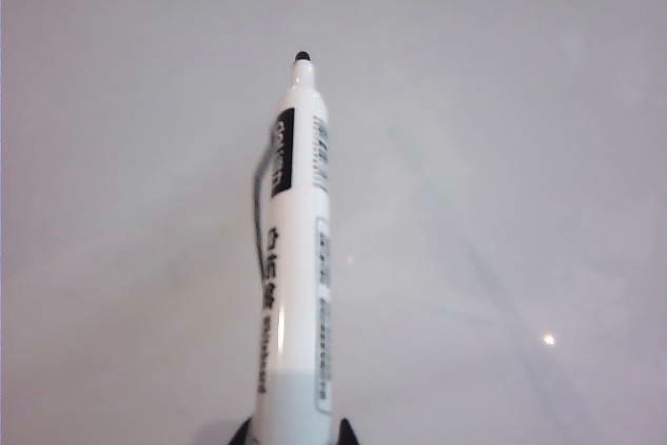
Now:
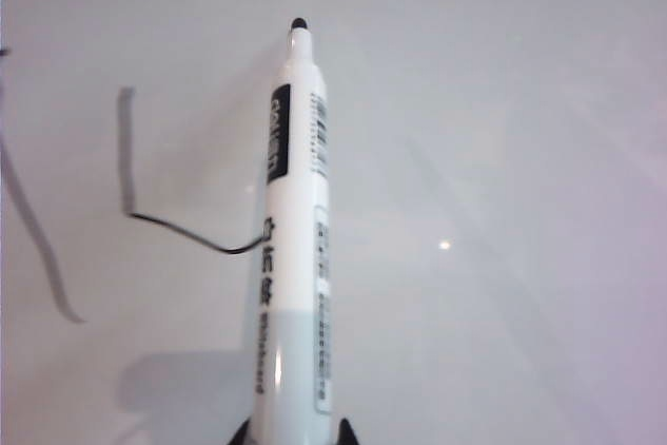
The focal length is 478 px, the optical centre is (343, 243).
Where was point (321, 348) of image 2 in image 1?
moved
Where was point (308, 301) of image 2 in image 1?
moved
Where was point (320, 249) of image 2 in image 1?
moved
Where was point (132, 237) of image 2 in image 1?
hidden
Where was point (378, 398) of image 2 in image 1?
out of view
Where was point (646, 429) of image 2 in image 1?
out of view
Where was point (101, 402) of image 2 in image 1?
out of view
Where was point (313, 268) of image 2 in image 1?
moved
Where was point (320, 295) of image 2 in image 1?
moved
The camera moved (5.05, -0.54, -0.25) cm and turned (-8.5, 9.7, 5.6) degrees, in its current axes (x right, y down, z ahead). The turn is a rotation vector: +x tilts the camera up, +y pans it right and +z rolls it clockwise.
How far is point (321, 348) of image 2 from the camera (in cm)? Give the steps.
In image 1: it moved, so can't triangulate
Estimated depth ≈ 9.3 cm
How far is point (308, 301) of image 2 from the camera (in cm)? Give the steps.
In image 1: it moved, so can't triangulate
Estimated depth ≈ 9.4 cm
